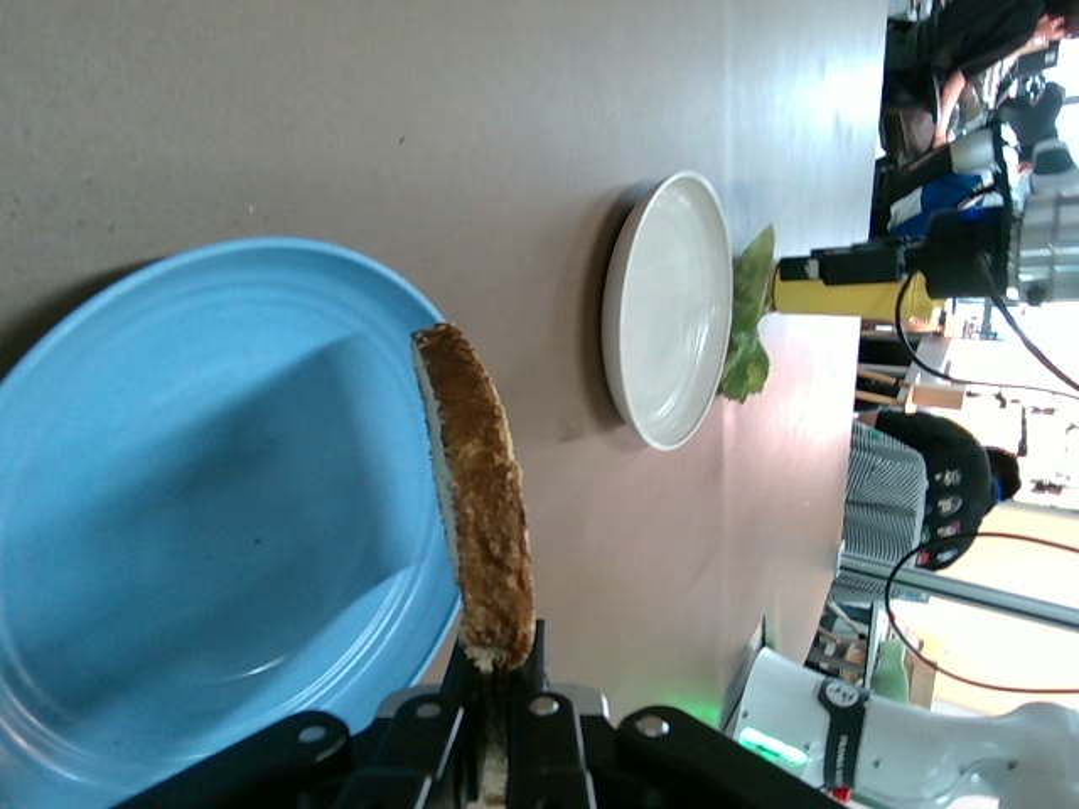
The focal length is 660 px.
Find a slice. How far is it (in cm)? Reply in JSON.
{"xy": [481, 508], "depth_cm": 13.2}
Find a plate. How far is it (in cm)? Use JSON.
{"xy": [186, 508], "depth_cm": 21.3}
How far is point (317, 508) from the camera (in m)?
0.26
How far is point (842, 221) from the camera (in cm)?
105.6
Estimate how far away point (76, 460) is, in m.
0.18
